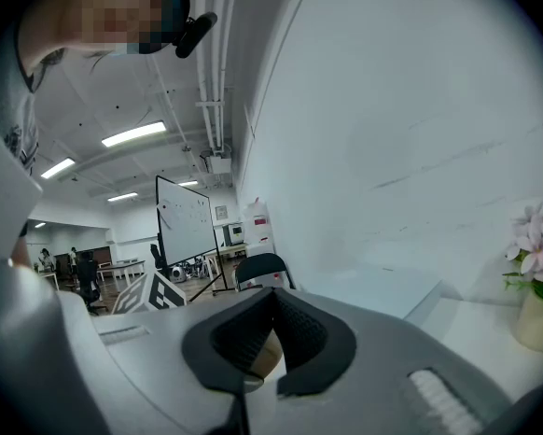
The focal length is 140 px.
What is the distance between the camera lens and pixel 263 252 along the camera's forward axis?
4.792 feet

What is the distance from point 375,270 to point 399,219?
189 millimetres

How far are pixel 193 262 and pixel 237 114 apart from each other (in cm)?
416.9

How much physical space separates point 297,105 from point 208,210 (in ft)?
6.511

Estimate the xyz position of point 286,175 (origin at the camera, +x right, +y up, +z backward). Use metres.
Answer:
(0.104, 0.284, -0.938)

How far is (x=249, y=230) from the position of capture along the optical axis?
1508mm

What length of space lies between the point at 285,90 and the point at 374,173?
78.2 cm

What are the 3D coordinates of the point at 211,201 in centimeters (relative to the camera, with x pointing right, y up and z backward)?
(-230.6, 63.3, -516.5)

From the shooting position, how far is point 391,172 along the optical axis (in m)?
0.304

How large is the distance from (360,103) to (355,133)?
103mm

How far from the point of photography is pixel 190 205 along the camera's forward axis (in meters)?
1.672

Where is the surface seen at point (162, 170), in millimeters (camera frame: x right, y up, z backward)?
(-3352, 1470, -3640)

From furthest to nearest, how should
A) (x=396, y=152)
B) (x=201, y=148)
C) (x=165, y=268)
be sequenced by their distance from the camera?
(x=201, y=148), (x=165, y=268), (x=396, y=152)

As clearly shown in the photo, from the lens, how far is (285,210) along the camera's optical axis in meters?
1.077

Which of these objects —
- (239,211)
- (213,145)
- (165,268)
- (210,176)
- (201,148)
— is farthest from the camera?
(239,211)

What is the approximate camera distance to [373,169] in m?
0.356

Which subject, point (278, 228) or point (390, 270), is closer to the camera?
point (390, 270)

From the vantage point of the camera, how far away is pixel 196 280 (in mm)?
3272

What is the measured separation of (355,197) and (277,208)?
81.0 cm

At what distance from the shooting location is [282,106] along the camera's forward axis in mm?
794

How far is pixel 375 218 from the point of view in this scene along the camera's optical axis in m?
0.378

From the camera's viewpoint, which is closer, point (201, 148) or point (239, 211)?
point (201, 148)

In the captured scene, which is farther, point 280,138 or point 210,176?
point 210,176
